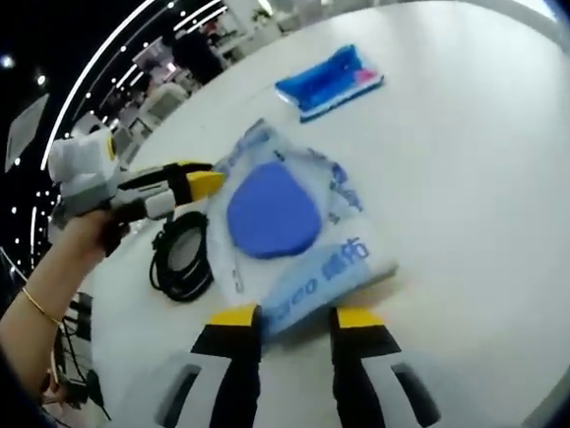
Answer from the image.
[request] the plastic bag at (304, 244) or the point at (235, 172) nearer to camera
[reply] Closer: the plastic bag at (304, 244)
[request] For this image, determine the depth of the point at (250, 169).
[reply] The depth is 21.4 cm.
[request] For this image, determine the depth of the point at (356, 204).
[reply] 13.2 cm or so.
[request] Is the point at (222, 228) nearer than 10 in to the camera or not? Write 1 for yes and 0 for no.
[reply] 1
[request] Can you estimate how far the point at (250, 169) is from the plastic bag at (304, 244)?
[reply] Roughly 11.5 cm in a straight line.
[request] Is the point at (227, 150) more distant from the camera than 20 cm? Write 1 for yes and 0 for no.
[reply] 1
